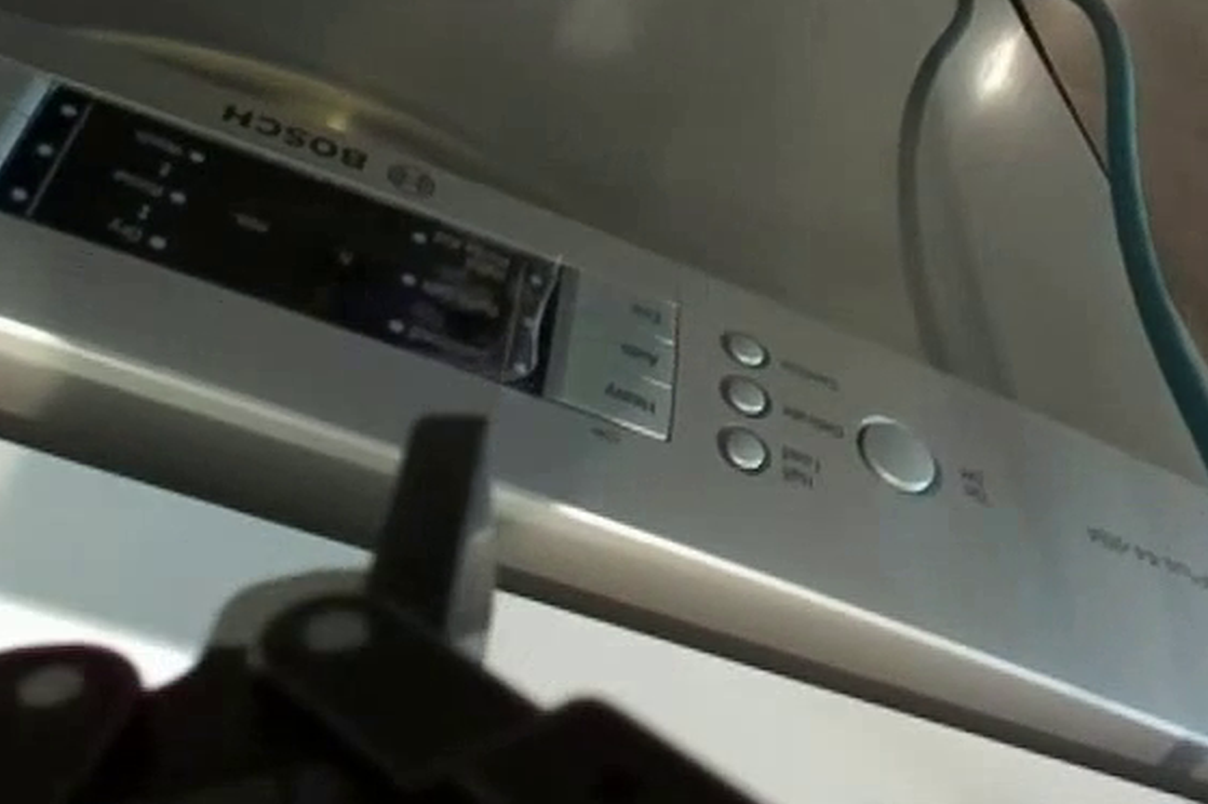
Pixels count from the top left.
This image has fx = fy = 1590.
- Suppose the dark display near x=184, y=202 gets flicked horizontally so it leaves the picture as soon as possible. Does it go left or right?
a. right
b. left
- b
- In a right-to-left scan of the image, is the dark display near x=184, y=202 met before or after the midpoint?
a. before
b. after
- b
